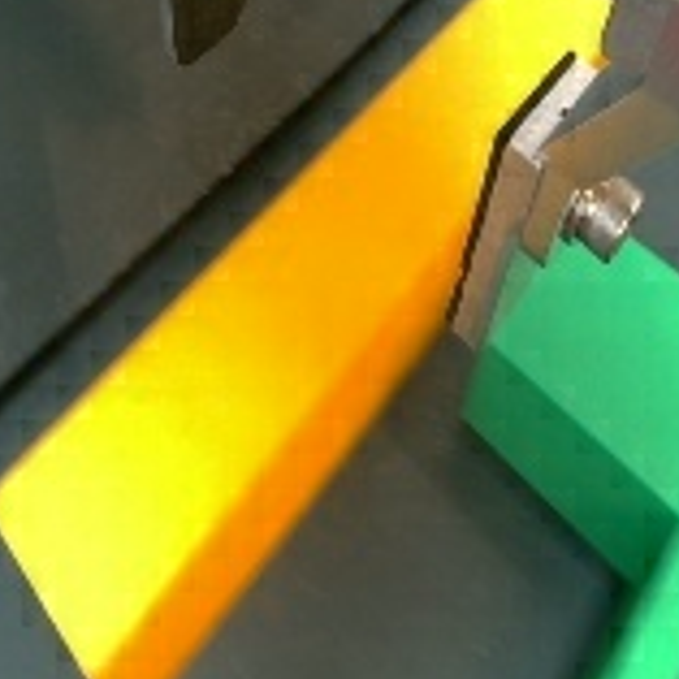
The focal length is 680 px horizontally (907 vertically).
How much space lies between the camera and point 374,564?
0.553 ft

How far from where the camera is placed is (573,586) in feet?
0.554

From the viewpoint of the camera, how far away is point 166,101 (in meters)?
0.198

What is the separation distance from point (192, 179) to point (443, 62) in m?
0.079

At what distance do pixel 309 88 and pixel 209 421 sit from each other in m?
0.117

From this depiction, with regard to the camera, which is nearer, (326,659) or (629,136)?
(629,136)

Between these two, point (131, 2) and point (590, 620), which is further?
point (131, 2)

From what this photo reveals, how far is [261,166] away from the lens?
0.727ft

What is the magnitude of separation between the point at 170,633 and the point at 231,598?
2.3 cm

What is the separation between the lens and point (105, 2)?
7.25 inches

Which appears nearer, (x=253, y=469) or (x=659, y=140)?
(x=659, y=140)

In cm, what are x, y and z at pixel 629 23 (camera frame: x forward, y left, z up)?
(10.0, -4.2, 3.5)

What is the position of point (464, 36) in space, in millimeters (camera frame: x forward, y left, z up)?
(198, -37, 67)

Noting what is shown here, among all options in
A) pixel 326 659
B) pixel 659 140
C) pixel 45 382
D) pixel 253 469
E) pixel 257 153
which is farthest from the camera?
pixel 257 153

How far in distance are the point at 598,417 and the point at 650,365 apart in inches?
0.69

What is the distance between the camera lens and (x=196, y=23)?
16.9 centimetres

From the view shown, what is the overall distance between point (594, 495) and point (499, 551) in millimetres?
25

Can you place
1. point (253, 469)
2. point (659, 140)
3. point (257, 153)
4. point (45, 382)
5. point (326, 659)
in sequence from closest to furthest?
1. point (659, 140)
2. point (253, 469)
3. point (326, 659)
4. point (45, 382)
5. point (257, 153)

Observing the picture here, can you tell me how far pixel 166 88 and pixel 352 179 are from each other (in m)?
0.066

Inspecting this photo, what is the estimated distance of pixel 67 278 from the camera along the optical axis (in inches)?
7.21

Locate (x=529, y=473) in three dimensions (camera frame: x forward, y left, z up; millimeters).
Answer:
(176, -47, -25)

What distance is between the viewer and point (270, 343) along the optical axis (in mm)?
150

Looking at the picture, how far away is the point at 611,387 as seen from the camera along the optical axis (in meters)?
0.157
